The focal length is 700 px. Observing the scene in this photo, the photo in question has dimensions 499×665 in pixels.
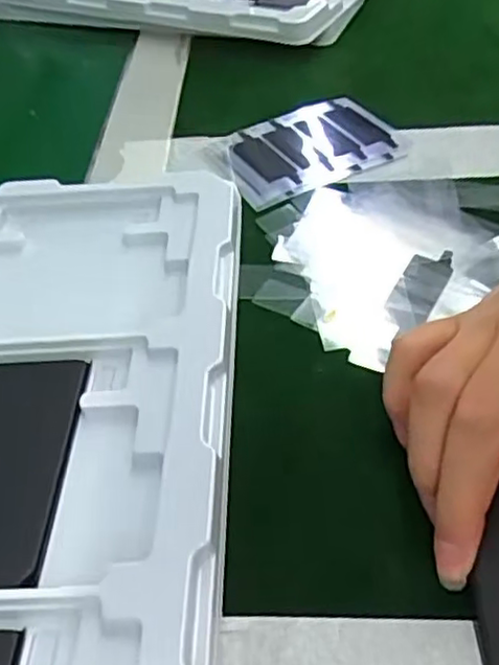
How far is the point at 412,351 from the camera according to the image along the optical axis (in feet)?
0.794

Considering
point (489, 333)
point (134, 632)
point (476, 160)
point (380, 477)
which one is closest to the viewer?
point (134, 632)

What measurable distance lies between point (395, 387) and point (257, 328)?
7.5 centimetres

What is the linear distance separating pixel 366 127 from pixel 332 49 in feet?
0.355

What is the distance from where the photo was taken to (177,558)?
0.206m

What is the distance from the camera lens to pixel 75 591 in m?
0.201

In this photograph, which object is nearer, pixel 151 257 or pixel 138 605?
pixel 138 605

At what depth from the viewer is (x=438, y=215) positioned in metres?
0.339

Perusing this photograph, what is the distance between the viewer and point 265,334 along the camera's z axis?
29.5 centimetres

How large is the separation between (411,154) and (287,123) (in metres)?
0.077

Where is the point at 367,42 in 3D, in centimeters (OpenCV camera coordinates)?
(8.2, -20.1, 47.5)

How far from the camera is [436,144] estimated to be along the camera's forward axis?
38.0 cm

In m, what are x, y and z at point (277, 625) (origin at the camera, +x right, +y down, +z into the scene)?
(0.008, 0.086, 0.209)

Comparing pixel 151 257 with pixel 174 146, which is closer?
pixel 151 257

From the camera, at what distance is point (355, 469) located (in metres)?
0.254

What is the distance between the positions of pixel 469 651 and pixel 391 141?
0.270 m

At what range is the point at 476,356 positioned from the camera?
21.9cm

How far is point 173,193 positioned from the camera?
0.337 m

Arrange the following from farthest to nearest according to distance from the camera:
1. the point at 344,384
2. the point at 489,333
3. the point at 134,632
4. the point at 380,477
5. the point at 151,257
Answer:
1. the point at 151,257
2. the point at 344,384
3. the point at 380,477
4. the point at 489,333
5. the point at 134,632

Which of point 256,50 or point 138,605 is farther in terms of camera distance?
point 256,50

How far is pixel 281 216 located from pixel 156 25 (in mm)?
238

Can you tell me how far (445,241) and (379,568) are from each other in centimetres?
16.2

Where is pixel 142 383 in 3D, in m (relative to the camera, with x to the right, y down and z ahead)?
(-0.039, 0.018, 0.256)
